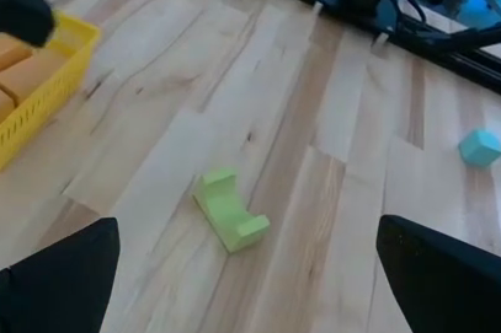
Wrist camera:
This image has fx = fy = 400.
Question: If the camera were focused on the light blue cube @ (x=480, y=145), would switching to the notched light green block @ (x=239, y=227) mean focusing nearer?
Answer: Yes.

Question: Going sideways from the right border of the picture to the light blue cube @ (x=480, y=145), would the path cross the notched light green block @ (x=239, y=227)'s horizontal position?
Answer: No.

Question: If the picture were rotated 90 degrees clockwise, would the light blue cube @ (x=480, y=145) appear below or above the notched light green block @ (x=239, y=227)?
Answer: Below.

